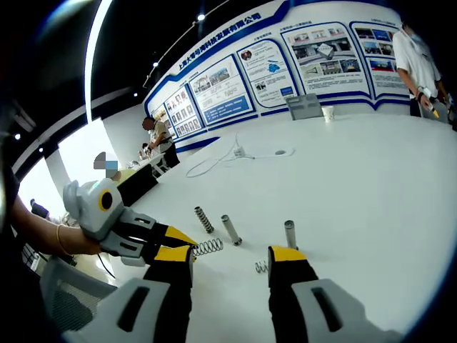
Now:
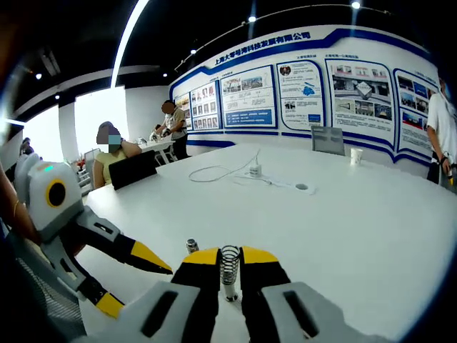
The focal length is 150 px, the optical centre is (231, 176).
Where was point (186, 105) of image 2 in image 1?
[164, 116]
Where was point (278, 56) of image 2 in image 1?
[236, 44]
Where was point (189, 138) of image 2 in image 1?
[177, 146]
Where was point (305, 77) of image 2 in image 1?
[266, 56]
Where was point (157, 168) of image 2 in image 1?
[157, 179]
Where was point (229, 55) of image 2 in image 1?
[190, 57]
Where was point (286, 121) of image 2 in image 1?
[262, 101]
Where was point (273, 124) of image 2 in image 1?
[250, 108]
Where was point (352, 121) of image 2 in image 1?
[323, 83]
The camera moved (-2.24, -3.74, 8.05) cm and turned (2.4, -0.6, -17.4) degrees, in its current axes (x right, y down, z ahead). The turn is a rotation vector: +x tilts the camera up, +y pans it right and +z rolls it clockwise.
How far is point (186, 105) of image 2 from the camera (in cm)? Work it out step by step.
In image 1: (164, 116)
Lens distortion: too large to triangulate
Depth by eye: about 366.9 cm
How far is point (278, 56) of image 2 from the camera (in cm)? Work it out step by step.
In image 1: (236, 44)
Lens distortion: too large to triangulate
Depth by eye: about 166.7 cm
